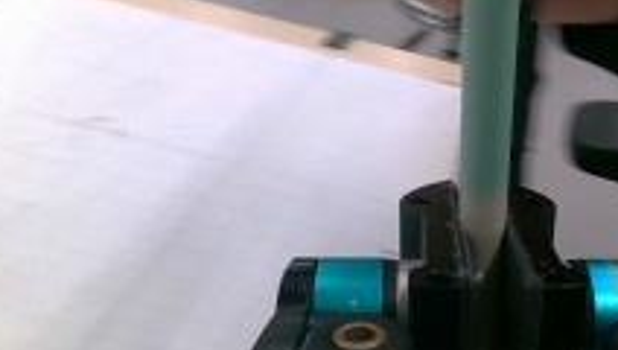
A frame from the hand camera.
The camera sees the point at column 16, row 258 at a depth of 286 millimetres.
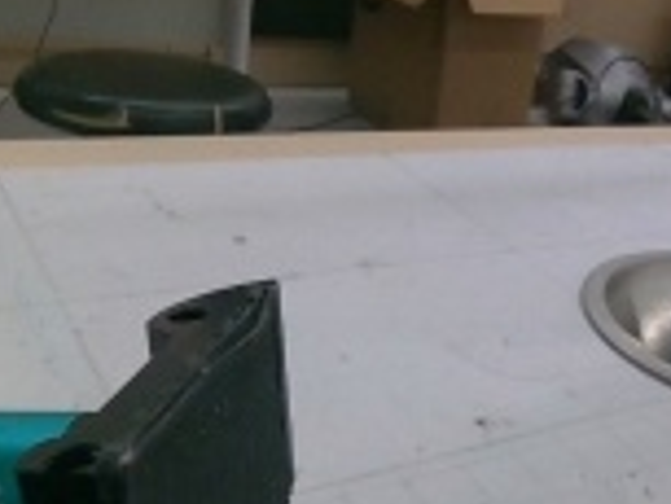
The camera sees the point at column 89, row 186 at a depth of 464 millimetres.
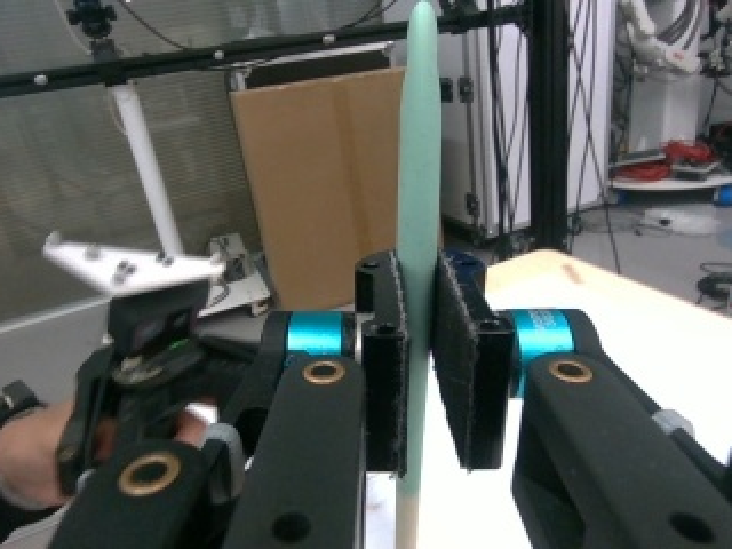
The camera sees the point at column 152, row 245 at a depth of 2370 millimetres.
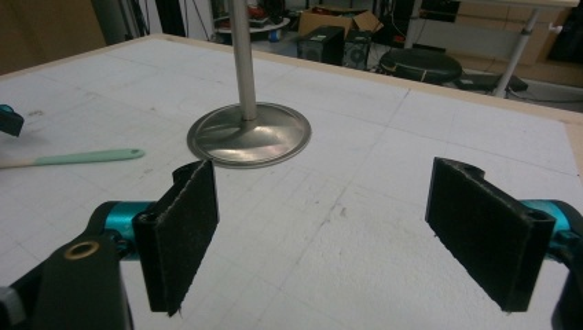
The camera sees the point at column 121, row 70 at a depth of 536 millimetres.
